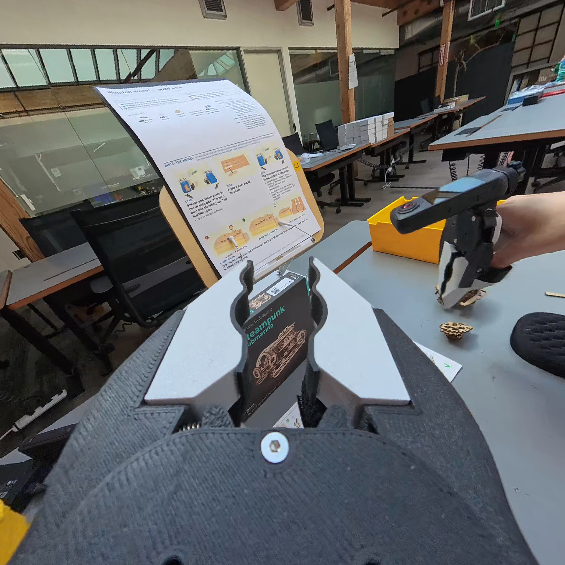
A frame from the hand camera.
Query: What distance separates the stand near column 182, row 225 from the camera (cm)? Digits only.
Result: 42.4
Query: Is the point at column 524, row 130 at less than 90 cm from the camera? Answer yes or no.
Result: no
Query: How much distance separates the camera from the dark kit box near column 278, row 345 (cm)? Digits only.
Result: 38.0
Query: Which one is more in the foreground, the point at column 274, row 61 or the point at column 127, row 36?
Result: point at column 127, row 36
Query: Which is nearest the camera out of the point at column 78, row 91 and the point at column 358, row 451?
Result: point at column 358, row 451
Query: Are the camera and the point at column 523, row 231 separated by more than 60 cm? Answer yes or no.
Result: no
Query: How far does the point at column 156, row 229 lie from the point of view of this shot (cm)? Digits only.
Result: 119.5
